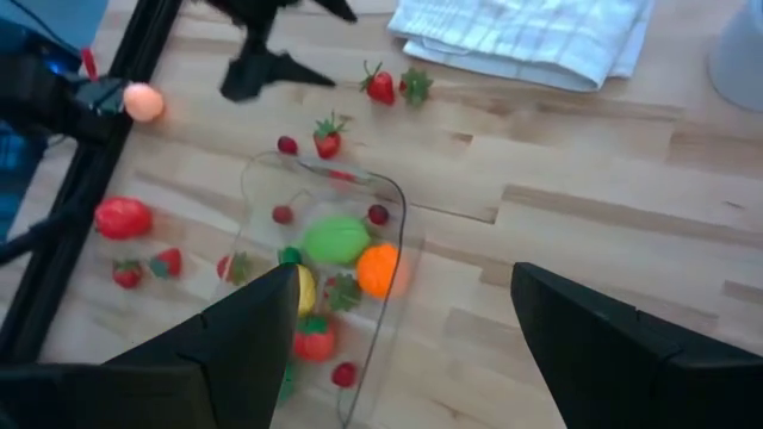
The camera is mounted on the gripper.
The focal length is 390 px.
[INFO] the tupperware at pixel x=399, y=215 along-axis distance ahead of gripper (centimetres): 29.1
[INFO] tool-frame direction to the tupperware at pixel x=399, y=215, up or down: down
